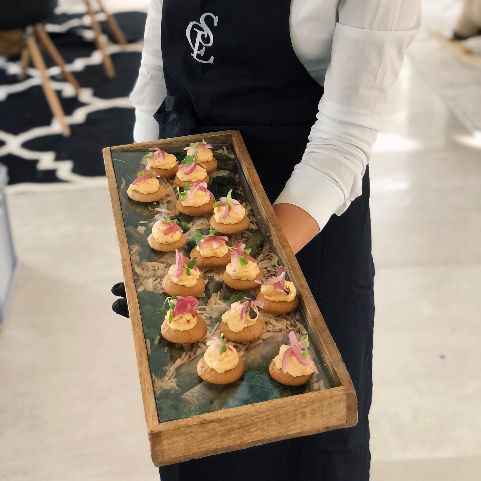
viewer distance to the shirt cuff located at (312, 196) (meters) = 1.33
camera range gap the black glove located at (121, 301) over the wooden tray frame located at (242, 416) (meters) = 0.38
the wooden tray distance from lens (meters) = 1.15
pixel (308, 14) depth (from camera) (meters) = 1.35
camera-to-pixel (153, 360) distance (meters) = 1.14
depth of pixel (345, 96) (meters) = 1.33
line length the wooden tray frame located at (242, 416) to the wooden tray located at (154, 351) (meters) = 0.16
